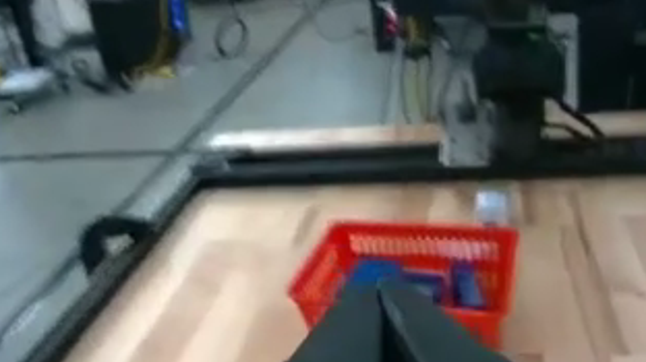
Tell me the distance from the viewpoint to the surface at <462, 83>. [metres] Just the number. 0.76
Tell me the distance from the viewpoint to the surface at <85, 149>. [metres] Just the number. 3.36
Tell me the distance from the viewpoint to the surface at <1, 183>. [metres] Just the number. 3.13
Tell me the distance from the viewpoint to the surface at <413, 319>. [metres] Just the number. 0.09
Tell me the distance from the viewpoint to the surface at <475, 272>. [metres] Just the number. 0.51
